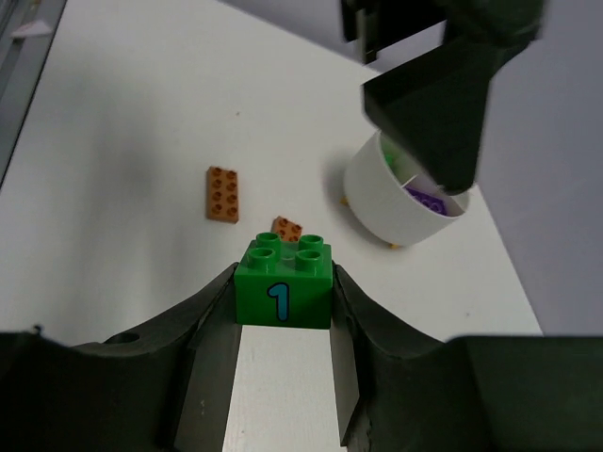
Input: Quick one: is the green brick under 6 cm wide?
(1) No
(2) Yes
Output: 2
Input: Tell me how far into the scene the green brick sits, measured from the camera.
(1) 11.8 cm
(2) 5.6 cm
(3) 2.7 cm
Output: 1
